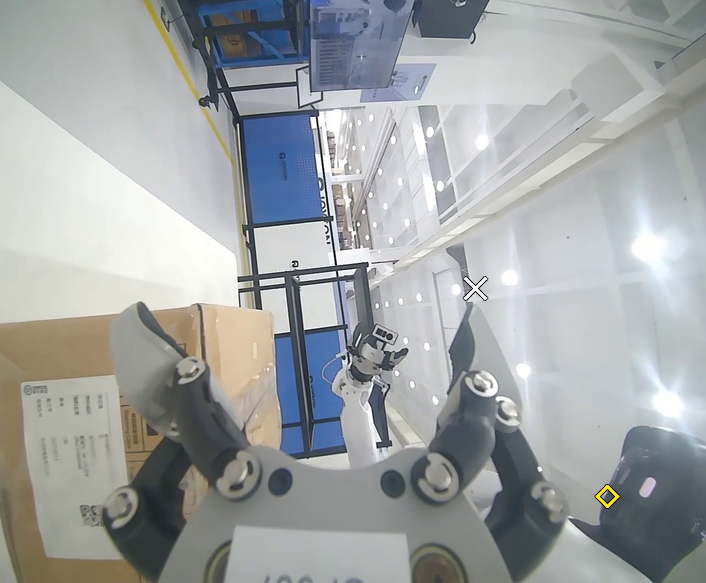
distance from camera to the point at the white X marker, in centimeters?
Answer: Around 559.0 cm
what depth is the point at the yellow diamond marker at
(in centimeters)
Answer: Around 44.3 cm
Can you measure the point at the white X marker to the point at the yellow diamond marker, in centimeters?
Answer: Around 571.6 cm
